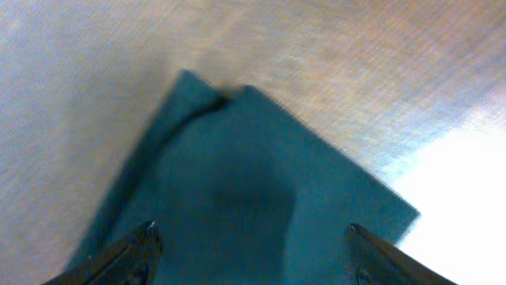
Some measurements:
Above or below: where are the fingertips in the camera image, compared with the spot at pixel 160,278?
above
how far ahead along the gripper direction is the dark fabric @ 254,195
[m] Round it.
0.06
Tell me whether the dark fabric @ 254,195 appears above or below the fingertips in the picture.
above
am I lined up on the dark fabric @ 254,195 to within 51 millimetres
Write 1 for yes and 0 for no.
1
